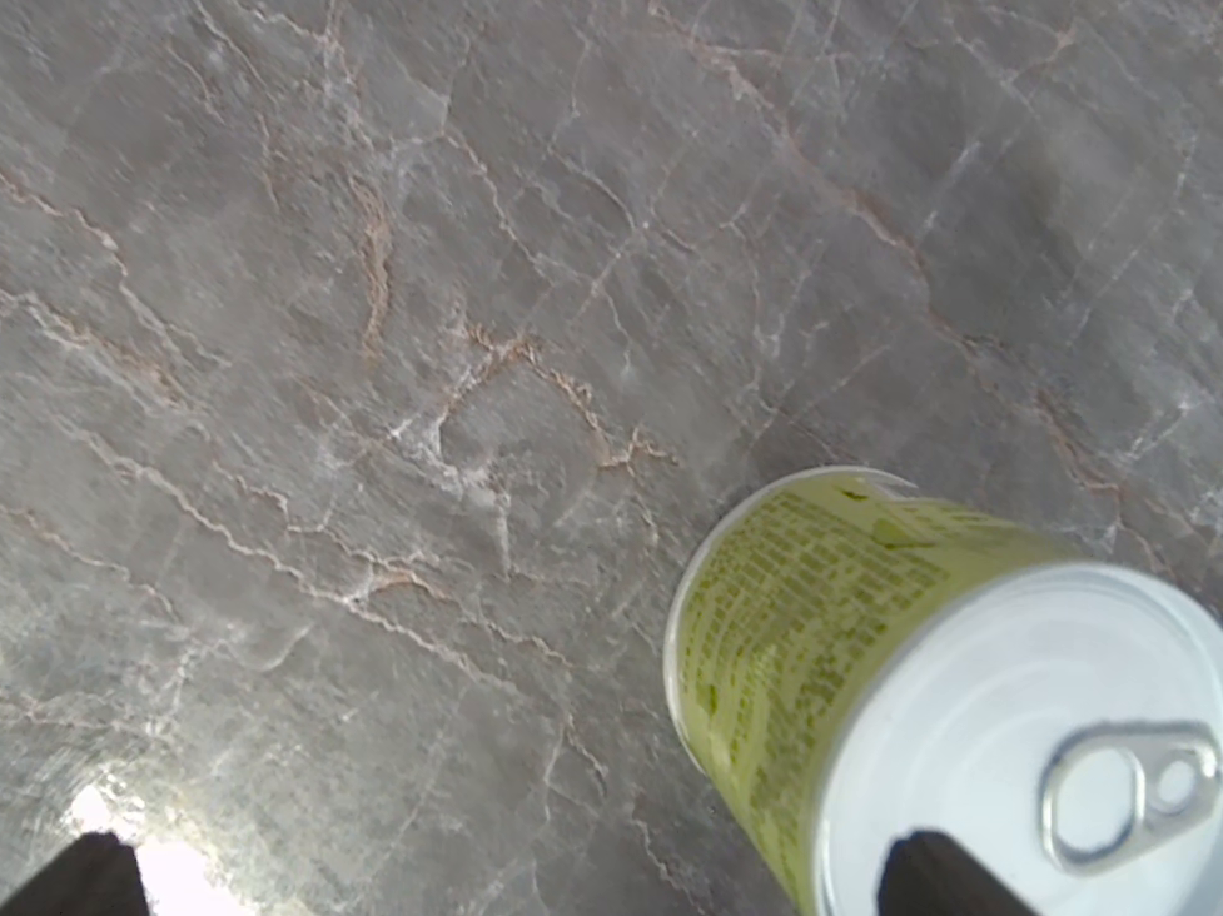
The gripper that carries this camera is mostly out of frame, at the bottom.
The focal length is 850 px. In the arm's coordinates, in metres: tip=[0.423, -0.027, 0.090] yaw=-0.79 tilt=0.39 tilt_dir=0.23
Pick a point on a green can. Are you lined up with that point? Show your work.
Green can: pixel (909, 700)
Going straight down, the gripper lands at: (418, 613)
Error right in the picture ≈ 0.067 m
Error up in the picture ≈ 0.004 m
Picture right, in the arm's axes = (cos(yaw), sin(yaw)) = (cos(-0.79), sin(-0.79)) = (0.704, -0.710)
Picture up, in the arm's axes = (-sin(yaw), cos(yaw)) = (0.710, 0.704)
Move = error right · picture right + error up · picture up = 0.067 · (0.704, -0.710) + 0.004 · (0.710, 0.704) = (0.050, -0.045) m
Goal = tip + move = (0.423, -0.027) + (0.050, -0.045) = (0.473, -0.072) m
Distance to move = √(0.050² + (-0.045)²) = 0.067 m
Lined up (within 0.02 m)? 0.067 ≥ 0.02, so no
